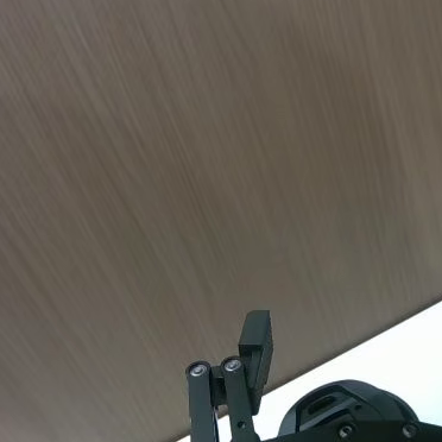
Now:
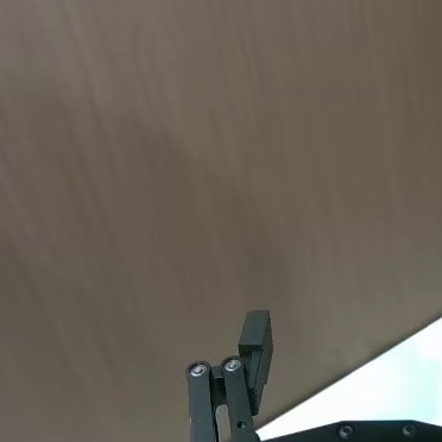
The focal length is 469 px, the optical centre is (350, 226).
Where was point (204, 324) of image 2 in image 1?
[271, 266]
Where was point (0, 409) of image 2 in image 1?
[88, 338]
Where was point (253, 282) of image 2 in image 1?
[319, 224]
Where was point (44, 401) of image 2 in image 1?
[125, 333]
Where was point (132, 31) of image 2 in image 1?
out of view
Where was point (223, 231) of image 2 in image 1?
[288, 171]
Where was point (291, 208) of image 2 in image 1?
[357, 147]
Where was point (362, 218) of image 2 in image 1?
[433, 158]
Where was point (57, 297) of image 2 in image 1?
[131, 235]
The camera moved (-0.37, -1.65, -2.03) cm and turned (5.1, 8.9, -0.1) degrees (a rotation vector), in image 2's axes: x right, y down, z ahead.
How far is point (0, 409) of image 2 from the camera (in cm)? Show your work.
In image 1: (88, 338)
Lens distortion: too large to triangulate
Depth ≈ 35.1 cm
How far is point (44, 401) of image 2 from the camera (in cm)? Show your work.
In image 1: (125, 333)
Lens distortion: too large to triangulate
Depth ≈ 36.6 cm
